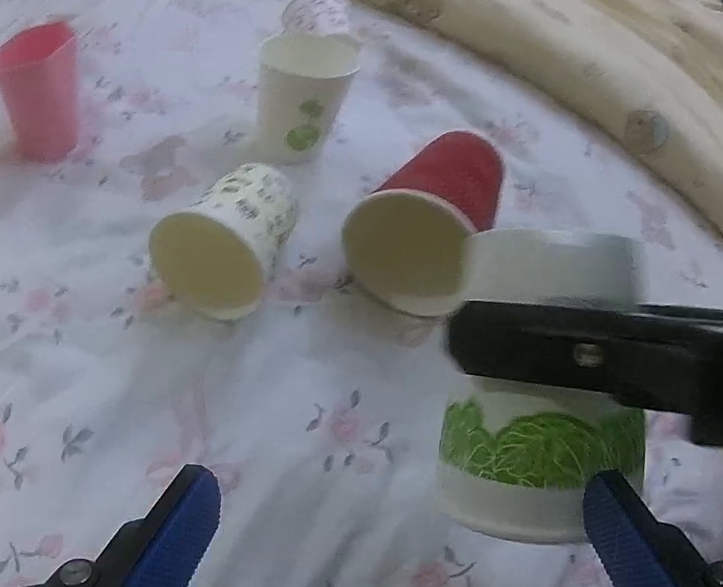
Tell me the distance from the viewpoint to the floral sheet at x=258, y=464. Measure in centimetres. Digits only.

22.3

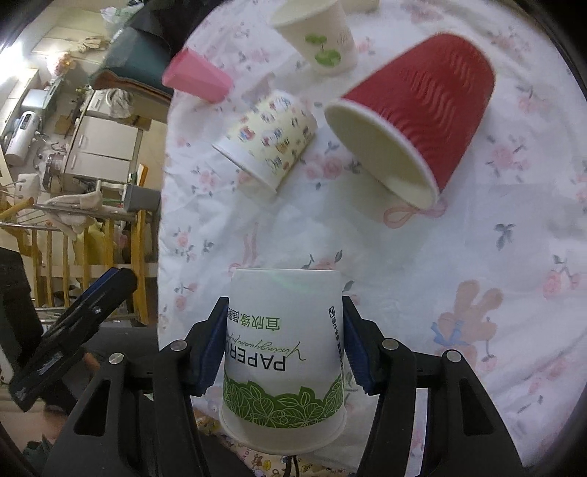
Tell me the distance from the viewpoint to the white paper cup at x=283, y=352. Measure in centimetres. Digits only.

7.9

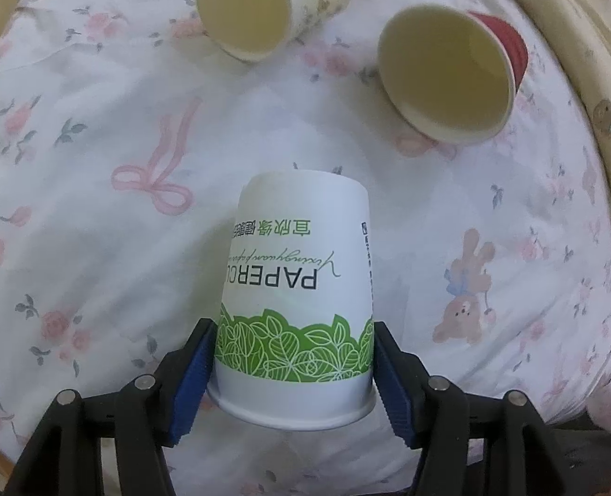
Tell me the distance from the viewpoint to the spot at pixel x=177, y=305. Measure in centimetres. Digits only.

12.7

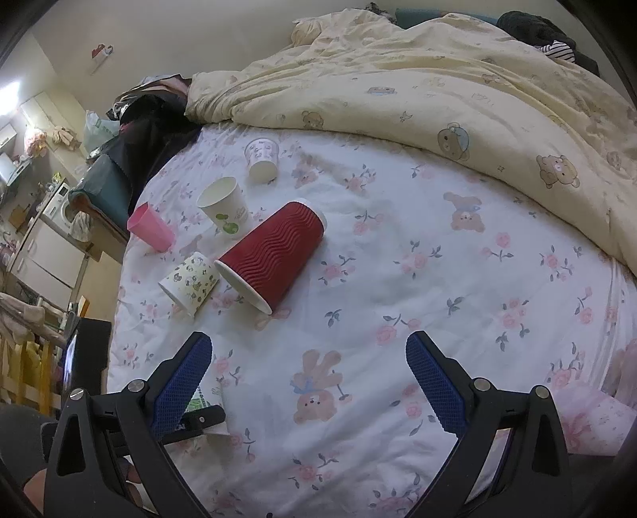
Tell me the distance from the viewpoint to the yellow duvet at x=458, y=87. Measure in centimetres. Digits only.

29.2

